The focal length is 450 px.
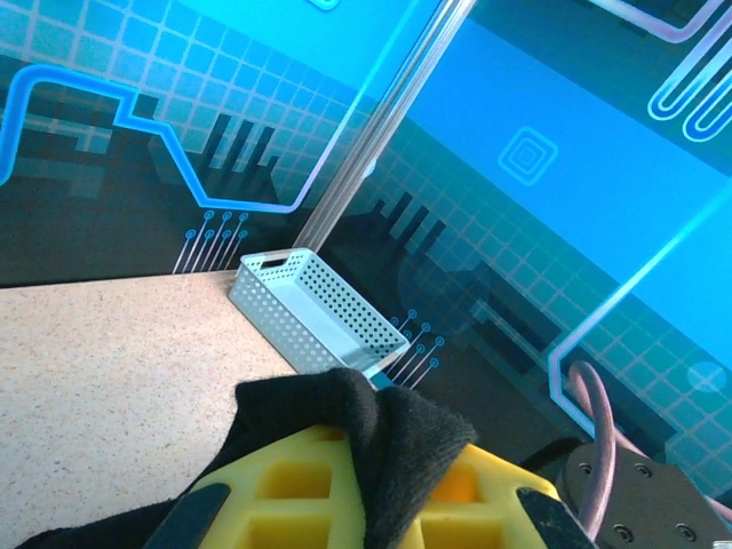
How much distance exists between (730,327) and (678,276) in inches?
3.50

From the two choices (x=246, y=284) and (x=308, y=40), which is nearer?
(x=308, y=40)

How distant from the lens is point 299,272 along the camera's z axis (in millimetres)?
936

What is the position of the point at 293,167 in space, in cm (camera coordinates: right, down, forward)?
(-12.8, -18.8, 78.6)

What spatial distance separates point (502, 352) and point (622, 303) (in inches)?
7.97

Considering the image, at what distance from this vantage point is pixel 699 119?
58.7 centimetres

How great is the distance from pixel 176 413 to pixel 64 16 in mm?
443

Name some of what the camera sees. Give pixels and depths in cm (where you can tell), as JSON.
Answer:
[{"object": "t-shirt", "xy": [389, 440]}, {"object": "basket", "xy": [316, 309], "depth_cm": 91.4}]

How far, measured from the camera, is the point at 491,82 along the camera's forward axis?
73.5 cm

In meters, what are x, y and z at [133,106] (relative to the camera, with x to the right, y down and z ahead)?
(-0.275, -0.197, 0.521)

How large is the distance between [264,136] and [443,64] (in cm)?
34.3

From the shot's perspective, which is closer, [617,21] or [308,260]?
[617,21]

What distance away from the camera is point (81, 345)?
1.814ft

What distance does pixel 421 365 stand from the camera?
84.7 cm

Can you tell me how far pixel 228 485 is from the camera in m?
0.063

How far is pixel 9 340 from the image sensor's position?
20.03 inches

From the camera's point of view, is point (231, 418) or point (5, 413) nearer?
point (5, 413)

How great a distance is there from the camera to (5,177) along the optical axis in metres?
0.476
